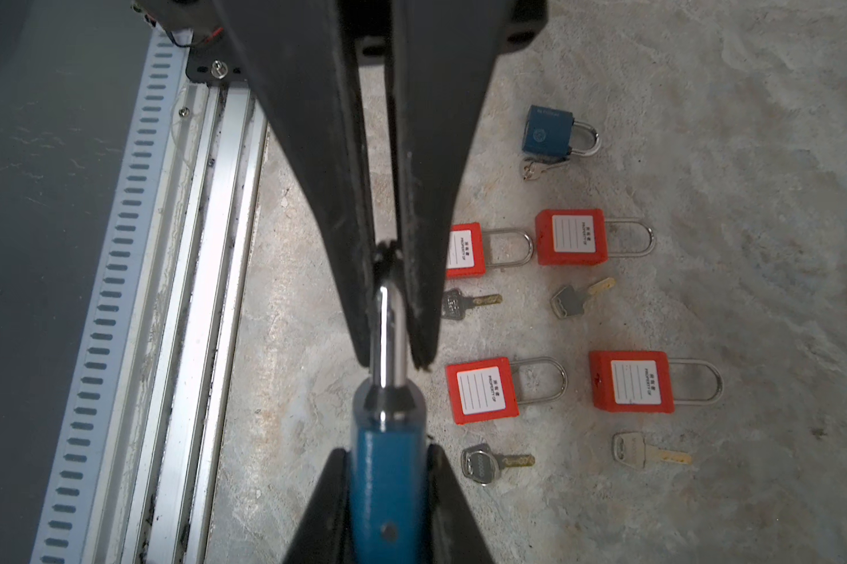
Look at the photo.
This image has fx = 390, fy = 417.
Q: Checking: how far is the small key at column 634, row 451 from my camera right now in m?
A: 0.278
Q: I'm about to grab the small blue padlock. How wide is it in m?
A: 0.040
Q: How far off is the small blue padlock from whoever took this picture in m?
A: 0.322
